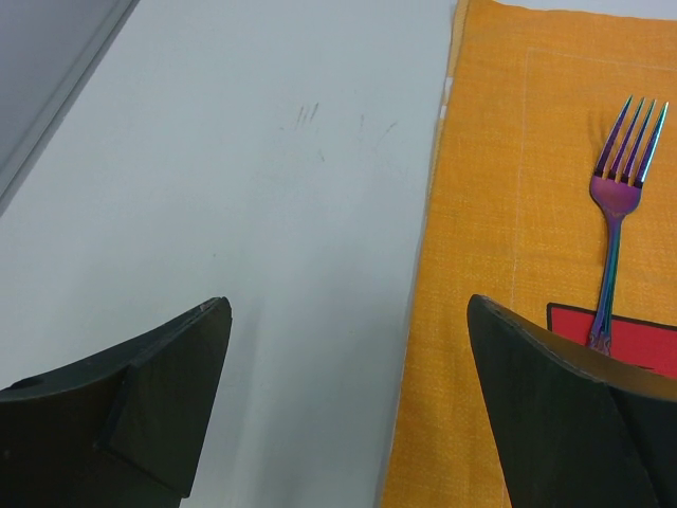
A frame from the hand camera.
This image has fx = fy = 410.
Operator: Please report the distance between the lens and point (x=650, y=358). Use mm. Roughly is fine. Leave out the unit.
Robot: 186
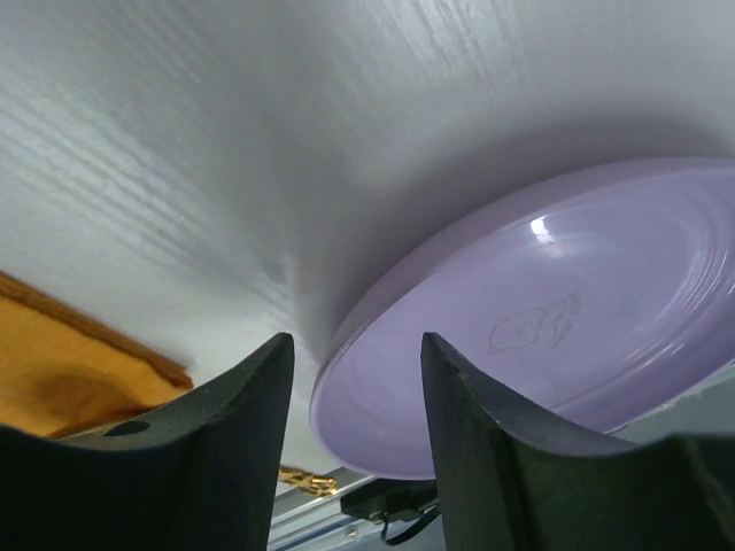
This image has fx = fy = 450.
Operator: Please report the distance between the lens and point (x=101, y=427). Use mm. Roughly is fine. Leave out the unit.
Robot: 177
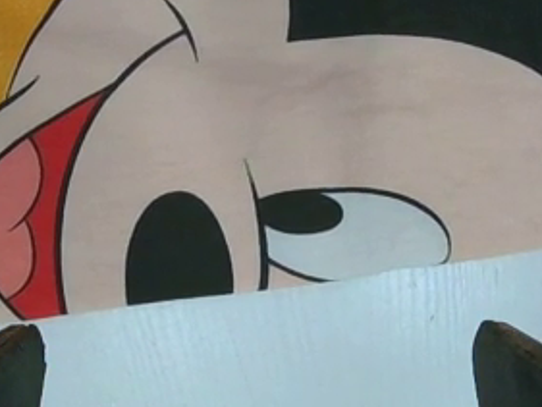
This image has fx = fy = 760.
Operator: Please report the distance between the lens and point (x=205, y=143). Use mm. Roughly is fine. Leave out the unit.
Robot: 275
